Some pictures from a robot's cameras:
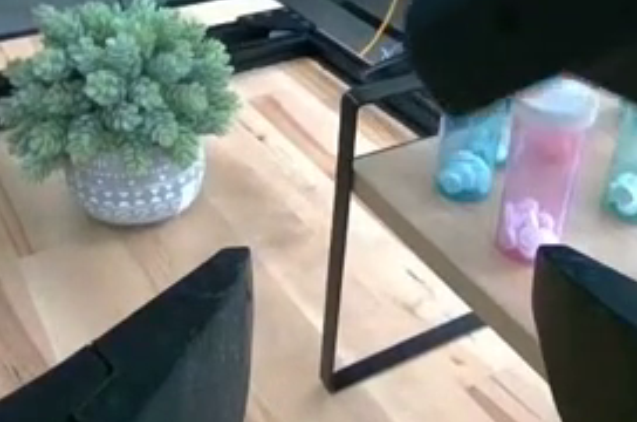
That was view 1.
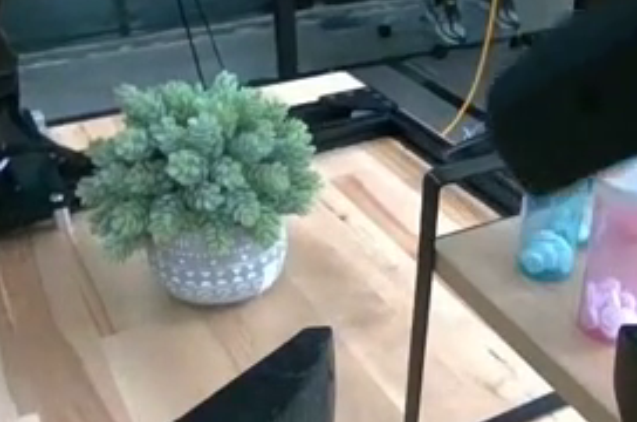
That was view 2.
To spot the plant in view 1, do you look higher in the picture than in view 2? Yes
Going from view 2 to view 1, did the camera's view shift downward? Yes
